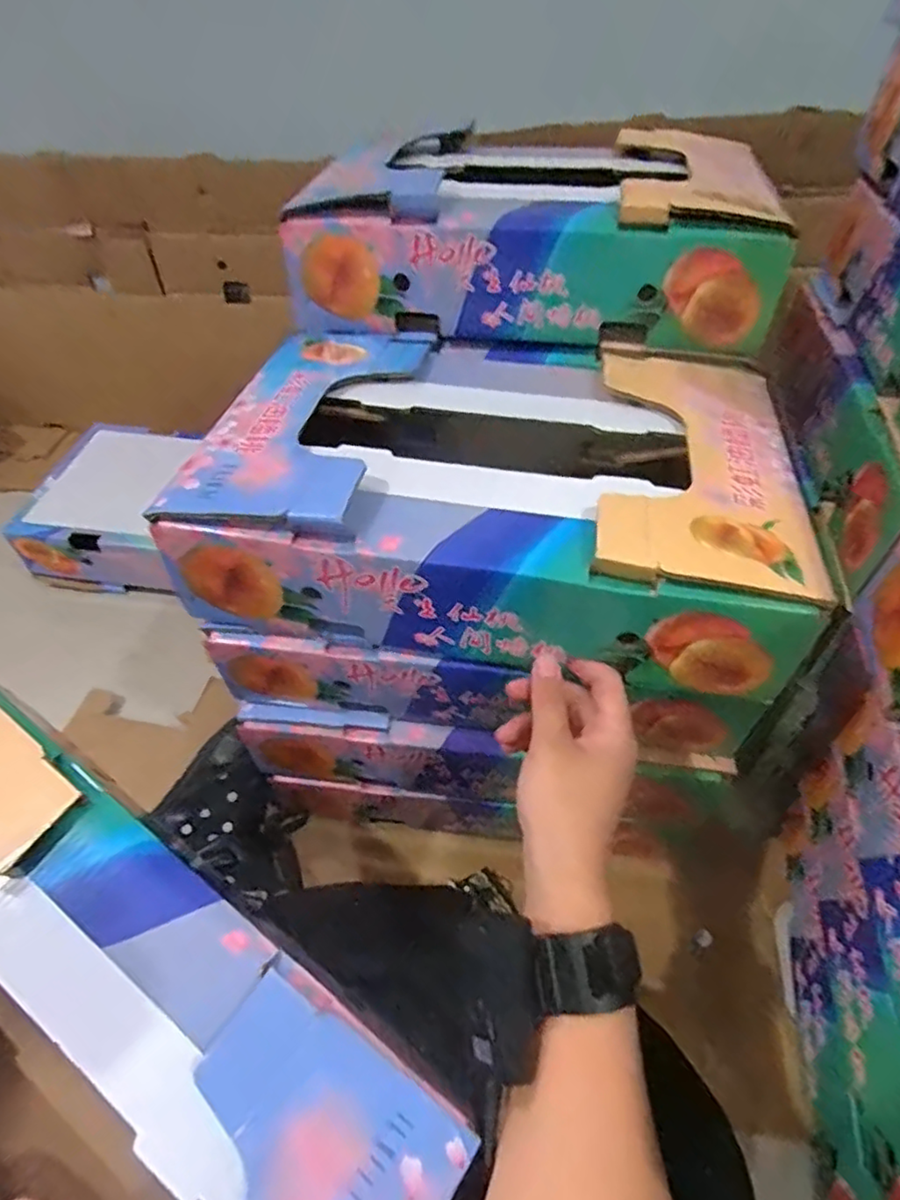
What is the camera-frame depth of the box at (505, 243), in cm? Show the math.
Edge pixels: (279, 220), (796, 249)
True span across the view ≈ 47.2 cm
Span in the image = sqrt((796 - 279)^2 + (249 - 220)^2) = 518 px
Focal length ≈ 620 px
Depth = focal length * true span / span in the image = 620 * 47.2 / 518 = 56.5 cm
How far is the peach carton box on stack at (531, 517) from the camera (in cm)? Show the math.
Edge pixels: (145, 517), (830, 578)
True span across the view ≈ 51.8 cm
Span in the image = sqrt((830 - 145)^2 + (578 - 517)^2) = 688 px
Depth = focal length * true span / span in the image = 620 * 51.8 / 688 = 46.7 cm
